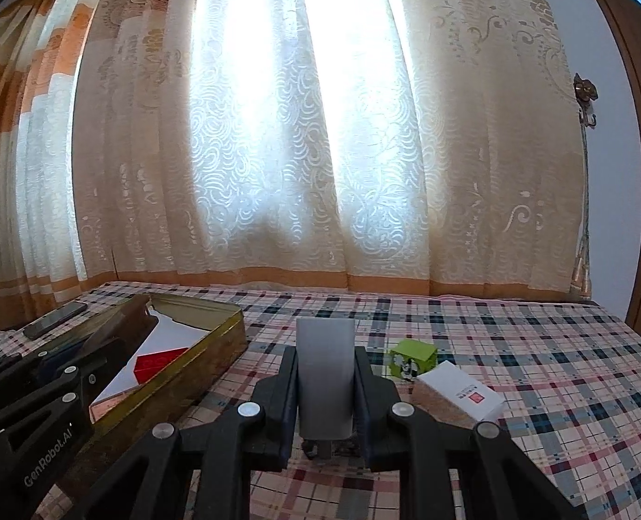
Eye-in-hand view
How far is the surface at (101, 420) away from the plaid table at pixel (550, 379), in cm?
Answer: about 42.0 cm
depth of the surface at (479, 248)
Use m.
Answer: about 0.430 m
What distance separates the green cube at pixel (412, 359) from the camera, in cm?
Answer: about 25.0 cm
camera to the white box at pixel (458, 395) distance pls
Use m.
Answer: about 0.195 m
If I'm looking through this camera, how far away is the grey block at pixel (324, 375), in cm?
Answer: about 9.6 cm
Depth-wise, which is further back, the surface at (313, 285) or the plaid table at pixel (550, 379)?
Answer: the surface at (313, 285)
